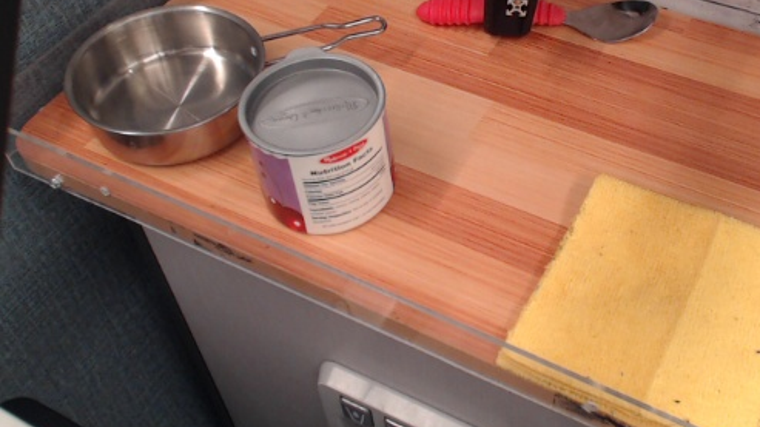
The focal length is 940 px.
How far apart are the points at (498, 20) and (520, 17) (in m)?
0.01
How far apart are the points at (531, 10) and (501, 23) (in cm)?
2.2
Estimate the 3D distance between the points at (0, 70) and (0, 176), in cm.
2.1
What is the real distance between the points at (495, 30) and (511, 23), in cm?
0.9
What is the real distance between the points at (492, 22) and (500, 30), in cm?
1.2
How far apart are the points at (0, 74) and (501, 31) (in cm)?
36.1
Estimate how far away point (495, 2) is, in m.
0.49
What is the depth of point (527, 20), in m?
0.51
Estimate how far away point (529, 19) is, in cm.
50.6
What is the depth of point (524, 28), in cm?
51.7
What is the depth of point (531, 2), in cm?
49.4
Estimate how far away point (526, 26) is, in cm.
51.4
